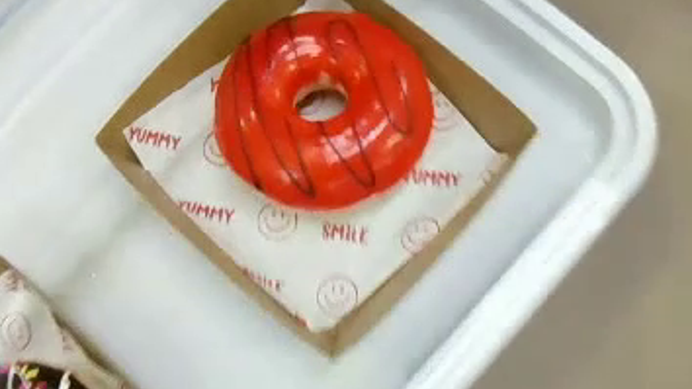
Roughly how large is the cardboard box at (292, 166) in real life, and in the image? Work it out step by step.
Real size ≈ 13.3 cm
Edge pixels: (210, 258), (418, 27)
Apparent size = √((418 - 210)² + (258 - 27)²) = 311 px
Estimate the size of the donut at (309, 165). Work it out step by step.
Real size ≈ 9.0 cm
Edge pixels: (216, 111), (432, 111)
Apparent size = 432 - 216 = 216 px
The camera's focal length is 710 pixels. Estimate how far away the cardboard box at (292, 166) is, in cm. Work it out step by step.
Distance from the camera = focal length · real size / apparent size = 710 · 13.3 / 311 = 30.4 cm
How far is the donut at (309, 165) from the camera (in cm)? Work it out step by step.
Distance from the camera = focal length · real size / apparent size = 710 · 9.0 / 216 = 29.6 cm
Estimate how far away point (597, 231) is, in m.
0.29
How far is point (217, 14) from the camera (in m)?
0.29
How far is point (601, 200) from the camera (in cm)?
29.0
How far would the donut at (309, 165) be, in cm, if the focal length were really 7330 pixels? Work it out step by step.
Distance from the camera = focal length · real size / apparent size = 7330 · 9.0 / 216 = 305.4 cm
